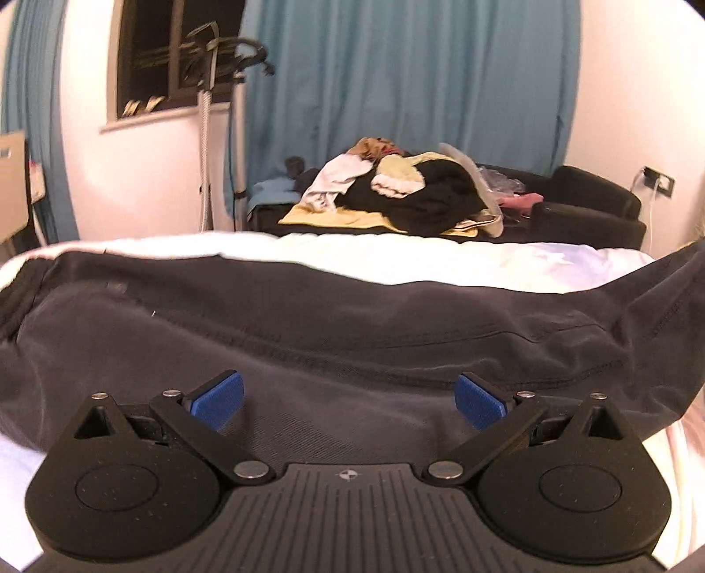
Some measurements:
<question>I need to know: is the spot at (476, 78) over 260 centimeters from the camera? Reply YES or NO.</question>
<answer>NO.</answer>
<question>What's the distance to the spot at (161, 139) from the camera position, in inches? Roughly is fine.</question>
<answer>About 47 inches.</answer>
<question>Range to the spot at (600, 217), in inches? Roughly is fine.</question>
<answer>35 inches, roughly.</answer>
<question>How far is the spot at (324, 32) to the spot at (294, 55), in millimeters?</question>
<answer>It comes to 164 millimeters.</answer>
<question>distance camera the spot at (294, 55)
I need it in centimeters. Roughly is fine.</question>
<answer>Depth: 107 centimeters.</answer>
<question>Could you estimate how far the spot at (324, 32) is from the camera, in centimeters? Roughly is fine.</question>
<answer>It's roughly 104 centimeters from the lens.</answer>
